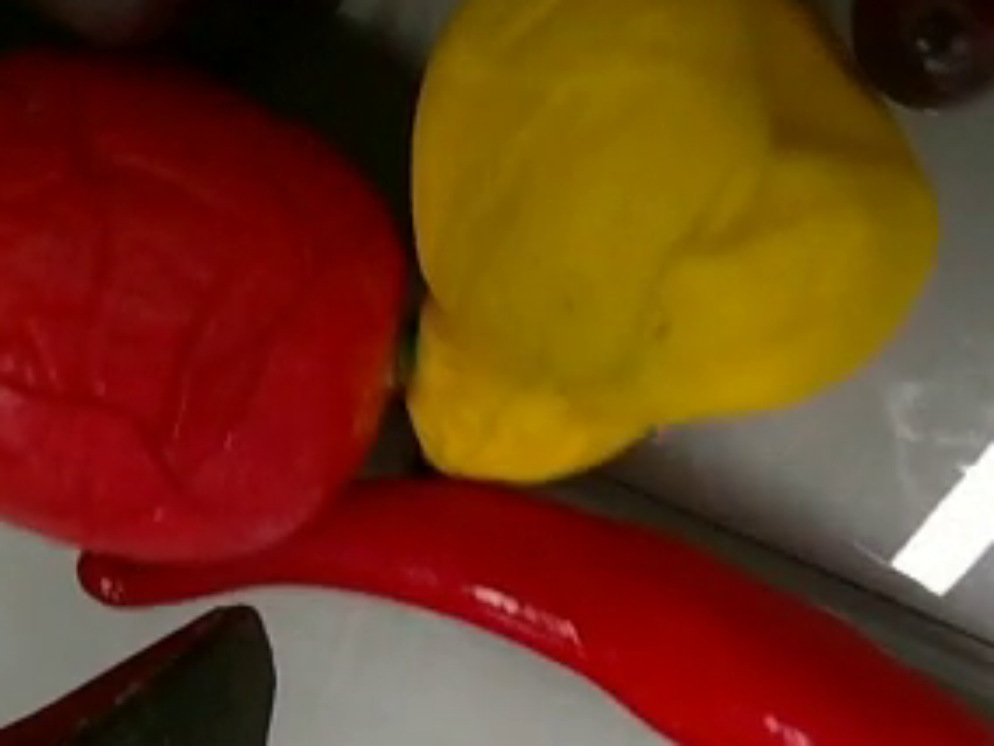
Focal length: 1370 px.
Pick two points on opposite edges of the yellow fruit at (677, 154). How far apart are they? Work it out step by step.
Real size ≈ 5.4 cm
Edges: (417, 237), (871, 93)
Apparent size = √((871 - 417)² + (237 - 93)²) = 476 px
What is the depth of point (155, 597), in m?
0.211
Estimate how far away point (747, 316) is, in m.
0.143
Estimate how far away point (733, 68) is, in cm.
14.0
